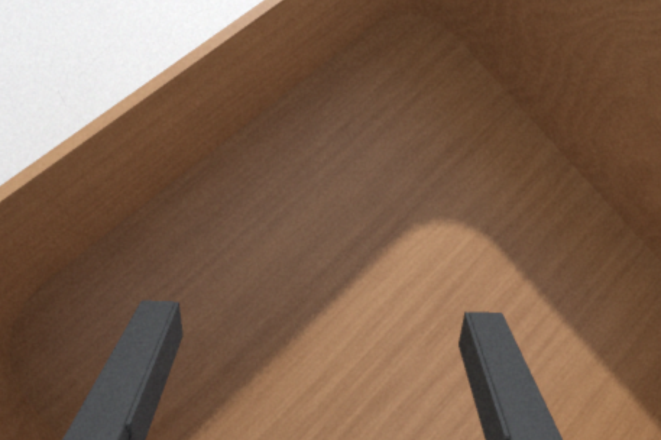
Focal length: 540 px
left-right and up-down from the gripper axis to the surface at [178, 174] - left by 5.3 centimeters, then up by 0.1 centimeters
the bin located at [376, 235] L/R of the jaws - right
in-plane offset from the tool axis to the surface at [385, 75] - right by 2.4 centimeters, then up by 2.4 centimeters
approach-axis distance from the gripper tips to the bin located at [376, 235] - 8.0 centimeters
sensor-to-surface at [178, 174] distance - 19.2 centimeters
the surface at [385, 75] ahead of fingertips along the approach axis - 12.4 centimeters
